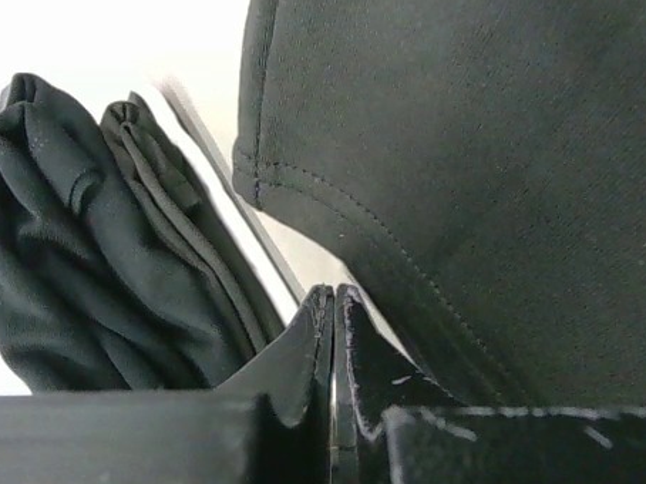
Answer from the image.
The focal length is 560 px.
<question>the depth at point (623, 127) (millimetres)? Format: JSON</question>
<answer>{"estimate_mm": 74}</answer>
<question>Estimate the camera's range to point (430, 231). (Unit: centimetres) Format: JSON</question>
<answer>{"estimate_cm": 11.4}</answer>
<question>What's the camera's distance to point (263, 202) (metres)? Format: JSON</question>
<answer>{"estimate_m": 0.144}</answer>
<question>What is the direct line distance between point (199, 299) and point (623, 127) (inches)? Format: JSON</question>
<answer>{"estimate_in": 5.7}</answer>
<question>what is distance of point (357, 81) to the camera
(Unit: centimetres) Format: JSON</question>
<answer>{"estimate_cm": 10.5}</answer>
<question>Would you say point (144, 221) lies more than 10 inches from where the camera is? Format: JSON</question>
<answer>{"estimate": false}</answer>
